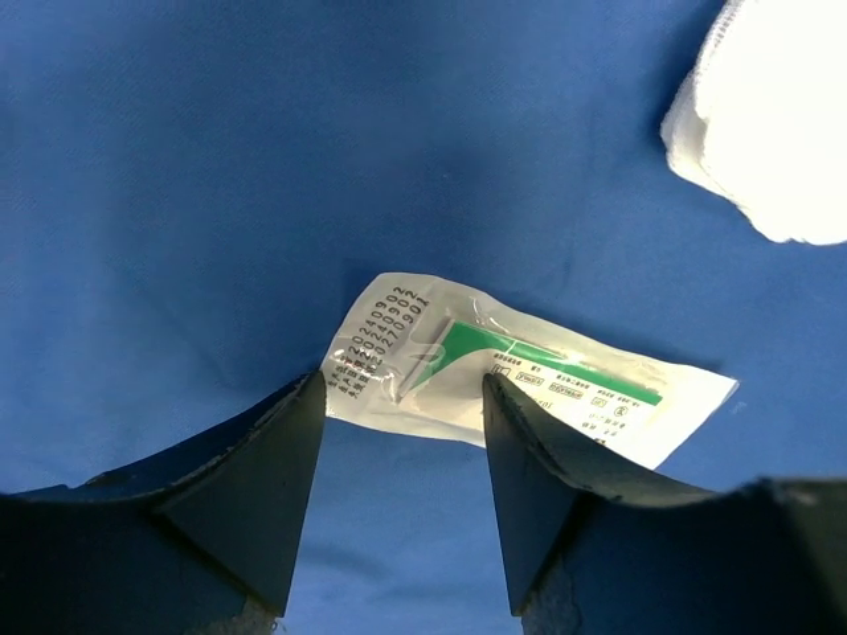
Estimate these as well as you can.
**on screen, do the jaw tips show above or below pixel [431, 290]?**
Below.

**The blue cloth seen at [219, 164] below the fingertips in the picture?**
No.

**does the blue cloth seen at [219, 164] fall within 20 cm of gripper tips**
Yes.

